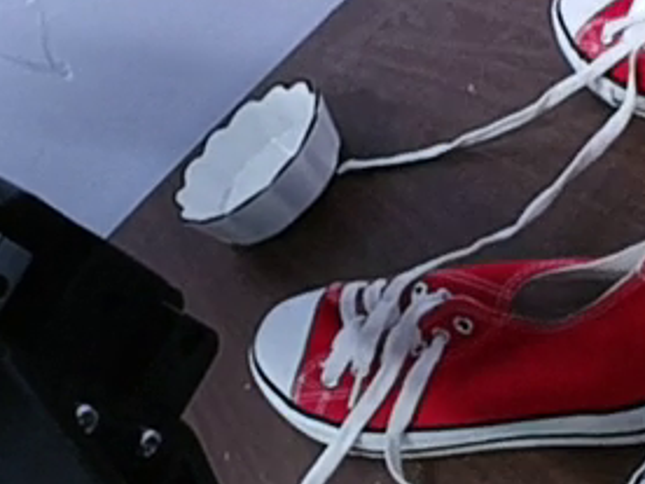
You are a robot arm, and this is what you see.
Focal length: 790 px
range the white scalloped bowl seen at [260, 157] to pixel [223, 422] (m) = 0.19
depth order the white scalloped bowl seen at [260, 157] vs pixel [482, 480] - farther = white scalloped bowl seen at [260, 157]
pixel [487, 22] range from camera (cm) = 58
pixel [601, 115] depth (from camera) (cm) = 44
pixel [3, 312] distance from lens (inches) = 6
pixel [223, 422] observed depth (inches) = 19
